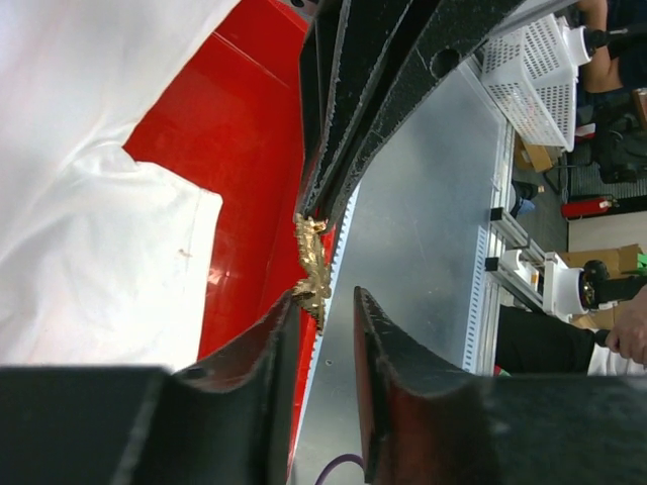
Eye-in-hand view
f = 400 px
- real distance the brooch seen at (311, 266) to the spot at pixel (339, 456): 42.0 centimeters
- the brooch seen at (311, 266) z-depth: 14.1 centimeters
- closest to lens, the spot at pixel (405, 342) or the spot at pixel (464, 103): The spot at pixel (405, 342)
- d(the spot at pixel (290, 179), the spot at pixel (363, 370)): 36.9 centimeters
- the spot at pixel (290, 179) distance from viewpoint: 45.5 centimeters
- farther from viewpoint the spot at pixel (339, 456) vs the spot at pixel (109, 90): The spot at pixel (339, 456)
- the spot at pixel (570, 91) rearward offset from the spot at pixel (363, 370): 92.0 centimeters
